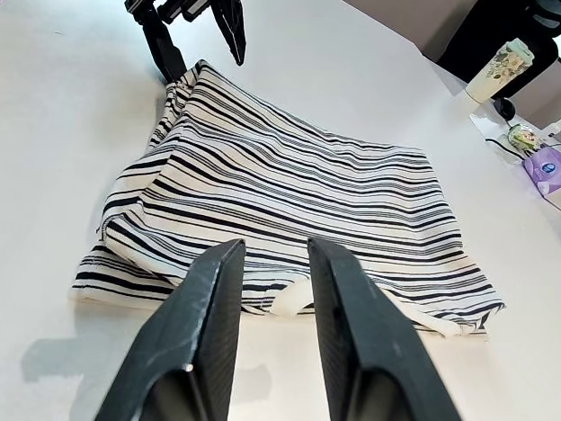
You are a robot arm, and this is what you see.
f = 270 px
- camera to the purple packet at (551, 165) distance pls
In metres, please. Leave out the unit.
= 0.587
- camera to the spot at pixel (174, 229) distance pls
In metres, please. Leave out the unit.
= 0.180
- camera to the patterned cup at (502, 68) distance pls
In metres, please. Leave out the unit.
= 0.718
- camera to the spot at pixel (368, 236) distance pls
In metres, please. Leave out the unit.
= 0.258
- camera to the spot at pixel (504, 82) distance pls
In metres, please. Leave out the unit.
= 0.739
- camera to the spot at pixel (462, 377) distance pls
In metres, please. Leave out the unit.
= 0.212
